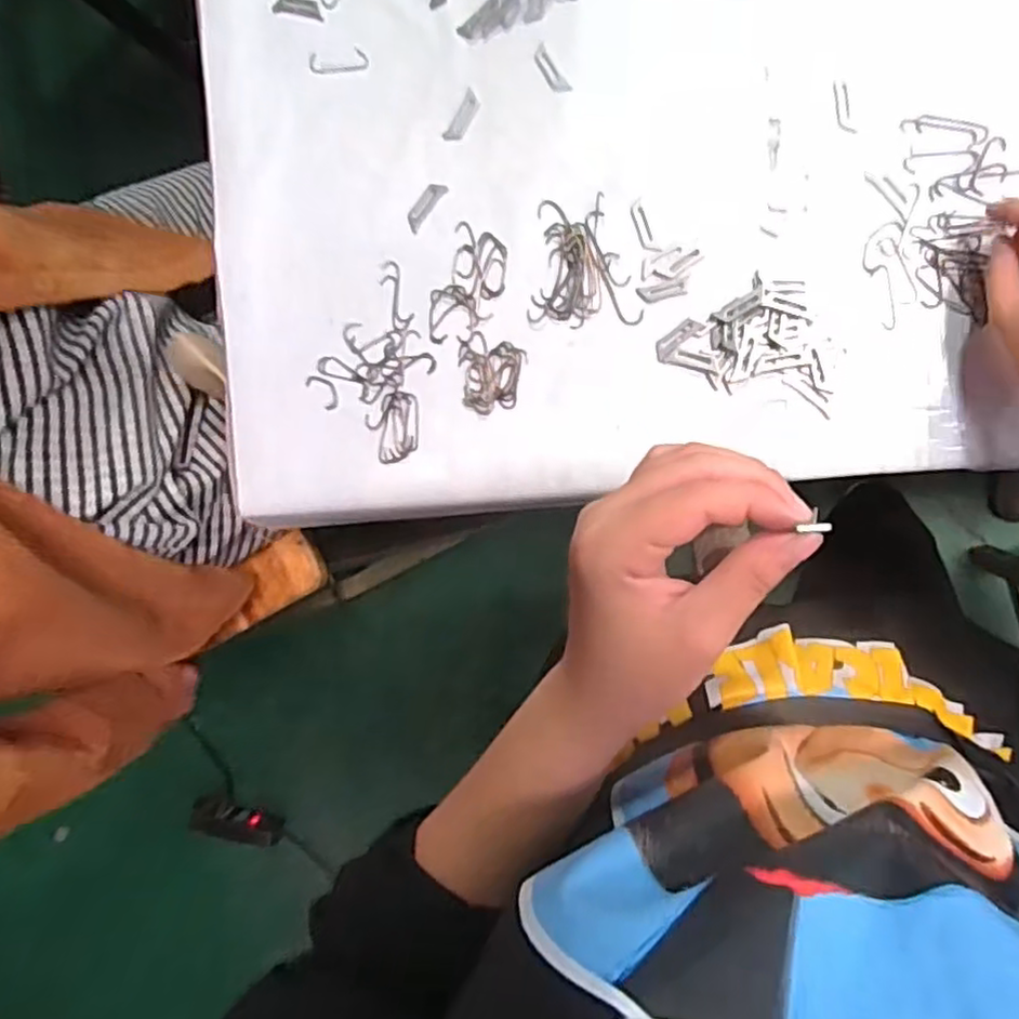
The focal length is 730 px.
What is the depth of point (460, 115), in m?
0.47
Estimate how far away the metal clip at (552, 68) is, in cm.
46.6
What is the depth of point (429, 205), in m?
0.47
